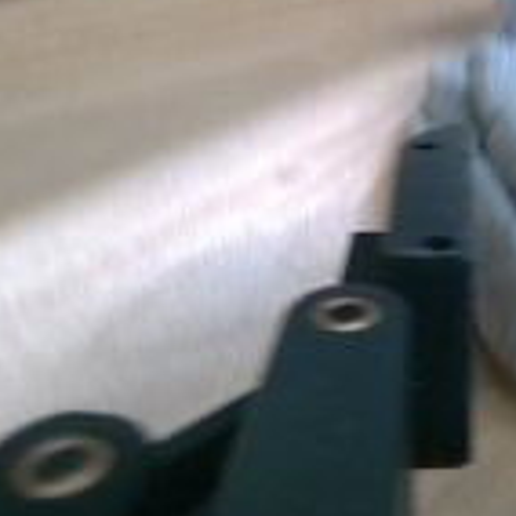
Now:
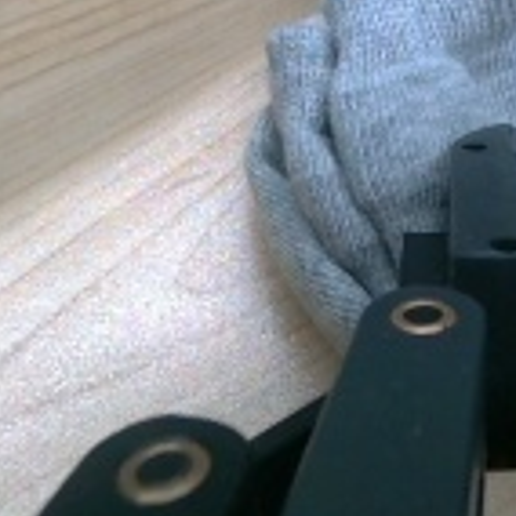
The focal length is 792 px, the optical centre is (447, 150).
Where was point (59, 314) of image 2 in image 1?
[182, 268]
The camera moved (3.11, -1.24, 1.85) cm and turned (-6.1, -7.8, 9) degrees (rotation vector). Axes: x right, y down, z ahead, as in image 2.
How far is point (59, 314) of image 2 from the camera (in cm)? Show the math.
In image 1: (182, 268)
Lens distortion: small
Without the rotation = (182, 268) rotated by (6.1, 7.8, -9) degrees = (313, 210)
Parallax in x = 313 - 59 = 254 px
Pixels from centre = 313 - 447 = -134 px
Depth = (focal length × move right - pixels from centre × move ahead) / parallax = (792 × 3.11 - (-134) × 1.85) / 254 = (2463.12 - (-247.9)) / 254 = 2711.02 / 254 = 10.7 cm
